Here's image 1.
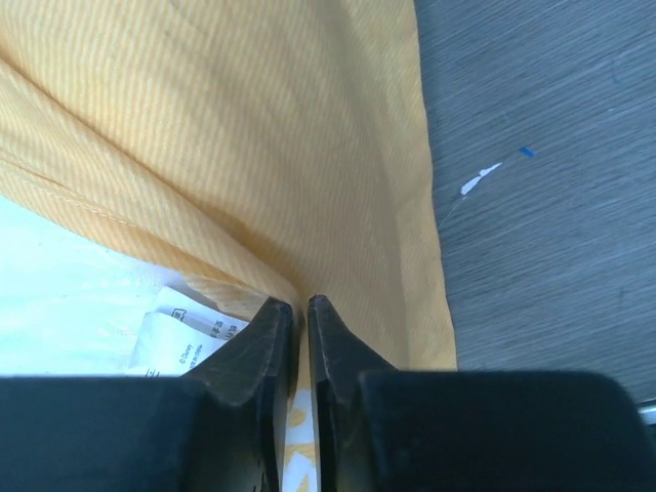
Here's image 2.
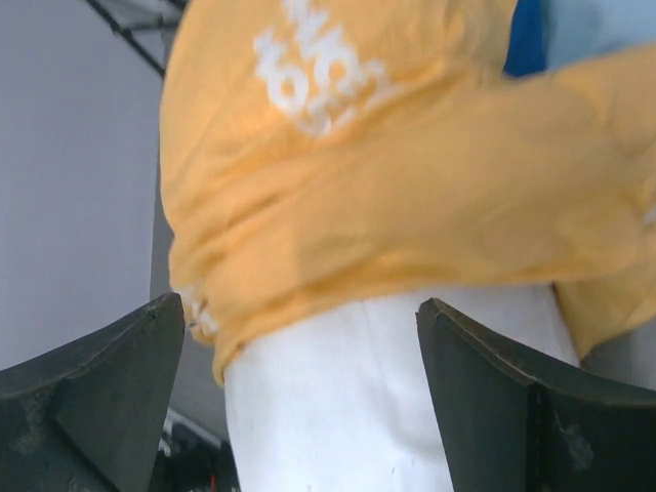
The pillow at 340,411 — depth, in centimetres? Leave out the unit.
26.4
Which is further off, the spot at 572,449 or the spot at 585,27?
spot at 585,27
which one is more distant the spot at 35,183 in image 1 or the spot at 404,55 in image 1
spot at 404,55 in image 1
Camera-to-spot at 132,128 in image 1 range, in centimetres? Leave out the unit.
13.9
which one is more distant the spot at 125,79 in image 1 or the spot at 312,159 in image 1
spot at 312,159 in image 1
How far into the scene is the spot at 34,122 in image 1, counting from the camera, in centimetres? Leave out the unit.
14.2
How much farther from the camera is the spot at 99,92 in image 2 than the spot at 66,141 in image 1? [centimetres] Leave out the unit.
65.8
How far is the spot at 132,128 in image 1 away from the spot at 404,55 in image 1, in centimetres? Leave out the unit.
16.2
